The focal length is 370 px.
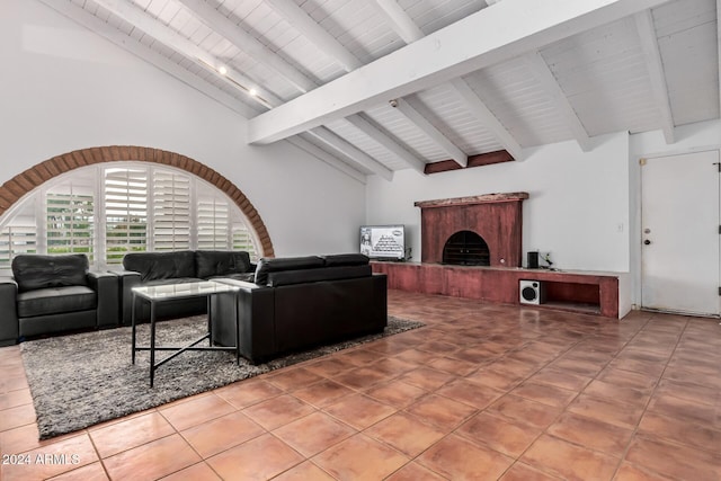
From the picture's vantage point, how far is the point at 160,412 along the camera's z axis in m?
2.11

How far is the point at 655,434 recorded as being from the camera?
1.90m

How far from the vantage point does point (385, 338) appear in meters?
3.62

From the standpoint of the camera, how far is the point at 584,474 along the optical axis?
1.56 m

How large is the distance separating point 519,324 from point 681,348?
4.53 feet

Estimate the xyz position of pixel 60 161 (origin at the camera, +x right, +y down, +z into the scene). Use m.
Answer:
(-3.64, -0.96, 4.50)

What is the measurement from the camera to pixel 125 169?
5.05 m

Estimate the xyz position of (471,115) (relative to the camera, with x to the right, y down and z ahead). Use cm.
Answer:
(159, -179, 531)

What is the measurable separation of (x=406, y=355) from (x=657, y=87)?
12.6 feet

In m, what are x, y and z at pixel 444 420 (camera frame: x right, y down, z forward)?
(0.46, 0.98, 2.02)

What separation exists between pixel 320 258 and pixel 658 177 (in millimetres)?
4689

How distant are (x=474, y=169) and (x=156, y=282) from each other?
5.22 metres

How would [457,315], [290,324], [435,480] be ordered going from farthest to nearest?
[457,315] > [290,324] > [435,480]

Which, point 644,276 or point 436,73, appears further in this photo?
point 644,276

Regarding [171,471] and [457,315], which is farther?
[457,315]

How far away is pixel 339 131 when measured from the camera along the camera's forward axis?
6.54 metres

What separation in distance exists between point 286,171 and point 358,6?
3.52 meters

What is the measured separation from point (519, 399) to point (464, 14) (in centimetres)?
334

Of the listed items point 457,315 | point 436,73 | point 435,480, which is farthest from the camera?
point 457,315

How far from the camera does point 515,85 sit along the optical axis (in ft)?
14.8

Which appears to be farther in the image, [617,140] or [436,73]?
[617,140]

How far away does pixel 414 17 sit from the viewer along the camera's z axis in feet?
12.0

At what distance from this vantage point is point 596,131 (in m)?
5.09
